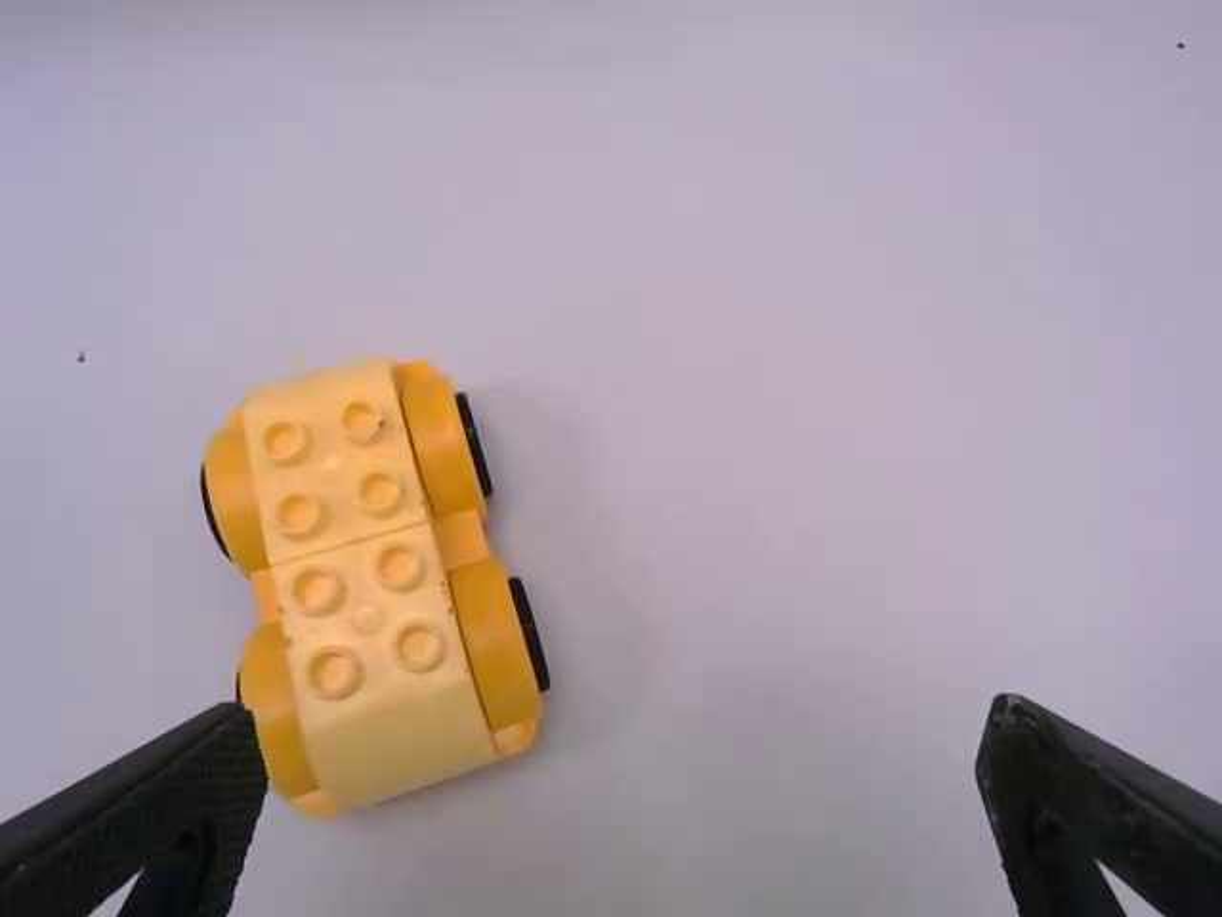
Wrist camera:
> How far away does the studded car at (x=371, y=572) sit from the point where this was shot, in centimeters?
15cm
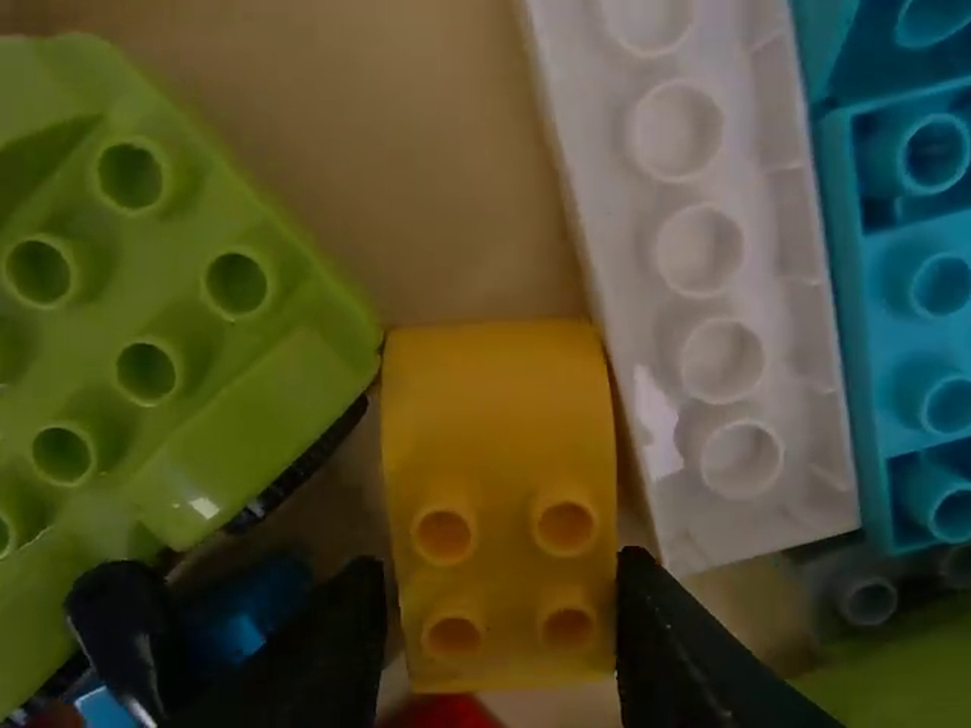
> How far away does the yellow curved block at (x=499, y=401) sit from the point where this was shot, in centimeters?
8cm
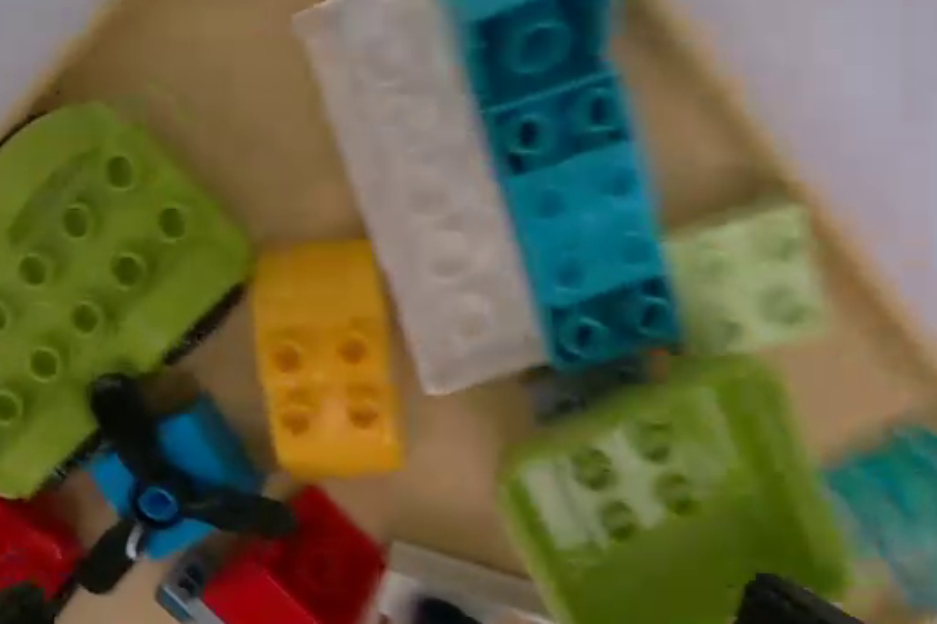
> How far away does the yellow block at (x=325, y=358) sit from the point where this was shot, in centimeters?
18cm
